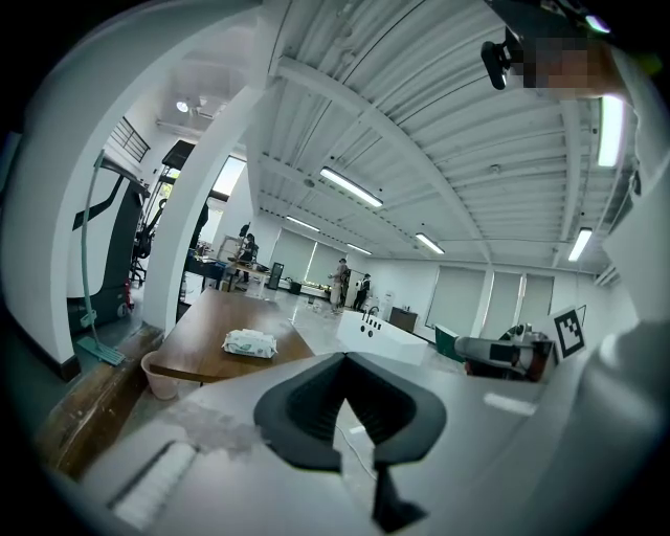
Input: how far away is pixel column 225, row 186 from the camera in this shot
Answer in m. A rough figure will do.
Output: 5.31 m.
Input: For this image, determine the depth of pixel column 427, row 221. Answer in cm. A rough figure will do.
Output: 318 cm.
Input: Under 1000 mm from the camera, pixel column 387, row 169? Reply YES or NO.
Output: NO.
